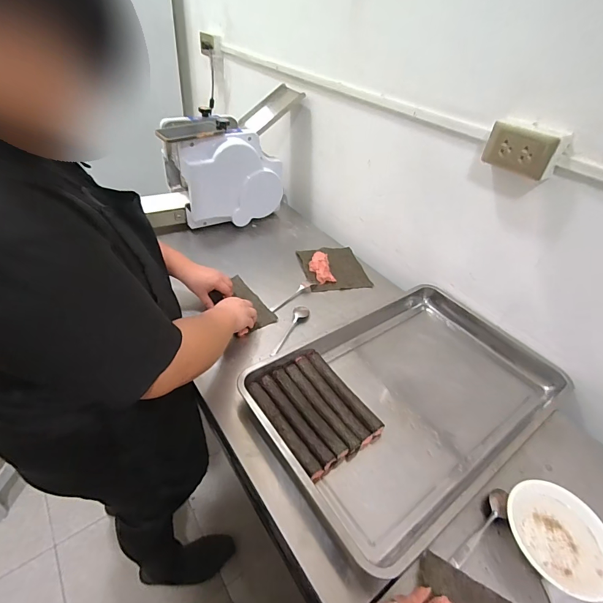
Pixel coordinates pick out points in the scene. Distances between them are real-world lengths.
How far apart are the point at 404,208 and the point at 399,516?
0.705 metres

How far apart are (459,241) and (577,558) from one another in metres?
0.604

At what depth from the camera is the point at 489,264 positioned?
80.1 centimetres

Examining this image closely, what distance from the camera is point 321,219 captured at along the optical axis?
1.248 meters

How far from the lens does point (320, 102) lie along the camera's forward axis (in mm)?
1062

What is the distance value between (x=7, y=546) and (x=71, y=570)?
23.4 centimetres

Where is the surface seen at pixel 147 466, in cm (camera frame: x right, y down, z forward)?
(-28.1, 30.2, 64.6)

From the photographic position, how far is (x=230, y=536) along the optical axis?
3.796 ft

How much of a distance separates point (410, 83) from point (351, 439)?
2.672 ft

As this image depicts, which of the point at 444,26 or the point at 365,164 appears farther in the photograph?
the point at 365,164

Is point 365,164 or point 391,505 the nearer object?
point 391,505

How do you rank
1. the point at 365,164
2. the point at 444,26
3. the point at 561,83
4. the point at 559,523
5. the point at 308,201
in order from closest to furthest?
1. the point at 559,523
2. the point at 561,83
3. the point at 444,26
4. the point at 365,164
5. the point at 308,201

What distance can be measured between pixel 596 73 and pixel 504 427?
0.612 m

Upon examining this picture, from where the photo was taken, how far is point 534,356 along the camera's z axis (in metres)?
0.772

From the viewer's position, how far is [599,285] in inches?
27.60

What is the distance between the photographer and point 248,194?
3.582 feet

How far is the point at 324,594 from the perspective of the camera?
0.472m

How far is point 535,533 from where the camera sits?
0.533 metres

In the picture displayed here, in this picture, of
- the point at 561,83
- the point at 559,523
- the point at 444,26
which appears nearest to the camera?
the point at 559,523

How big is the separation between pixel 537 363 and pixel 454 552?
451 mm

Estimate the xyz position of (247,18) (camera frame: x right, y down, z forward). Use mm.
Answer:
(-186, -982, 1229)

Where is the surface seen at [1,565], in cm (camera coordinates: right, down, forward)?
(-91.4, 80.5, 107.7)

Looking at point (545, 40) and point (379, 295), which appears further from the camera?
point (379, 295)
